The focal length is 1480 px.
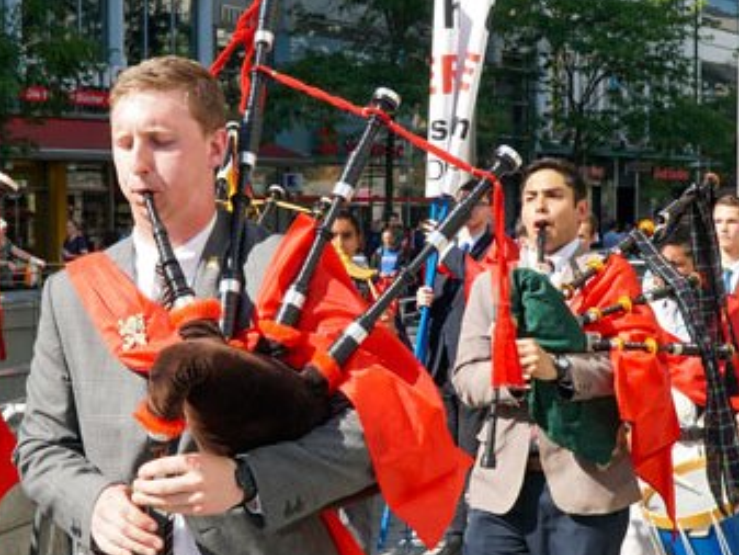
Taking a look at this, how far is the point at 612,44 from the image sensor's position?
3866 centimetres

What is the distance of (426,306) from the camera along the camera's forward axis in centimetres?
812

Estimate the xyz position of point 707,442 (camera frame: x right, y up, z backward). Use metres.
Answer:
(1.24, -0.61, -5.54)

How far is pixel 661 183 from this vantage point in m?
55.5

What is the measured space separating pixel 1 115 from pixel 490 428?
1558 centimetres

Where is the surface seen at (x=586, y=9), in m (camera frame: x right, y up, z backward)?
(5.52, 6.82, -38.48)

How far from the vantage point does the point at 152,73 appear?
8.72 ft

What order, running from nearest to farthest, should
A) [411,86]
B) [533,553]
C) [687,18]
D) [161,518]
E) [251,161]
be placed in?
[161,518] → [251,161] → [533,553] → [411,86] → [687,18]

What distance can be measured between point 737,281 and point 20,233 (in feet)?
86.0

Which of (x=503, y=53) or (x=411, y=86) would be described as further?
(x=503, y=53)

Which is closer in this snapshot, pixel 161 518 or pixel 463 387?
pixel 161 518

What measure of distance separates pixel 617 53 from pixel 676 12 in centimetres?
269

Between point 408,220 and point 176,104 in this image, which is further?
point 408,220

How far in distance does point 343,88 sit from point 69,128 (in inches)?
237

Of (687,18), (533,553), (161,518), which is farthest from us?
(687,18)

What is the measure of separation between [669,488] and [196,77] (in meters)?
2.84

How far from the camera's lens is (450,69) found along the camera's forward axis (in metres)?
9.73

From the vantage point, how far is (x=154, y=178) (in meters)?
2.65

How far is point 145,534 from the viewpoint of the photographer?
2410 mm

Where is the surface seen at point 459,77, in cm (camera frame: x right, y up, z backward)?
(58, 129, -969)

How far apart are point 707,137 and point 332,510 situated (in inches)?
1562

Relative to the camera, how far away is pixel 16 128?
2756cm

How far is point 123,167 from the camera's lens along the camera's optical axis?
105 inches
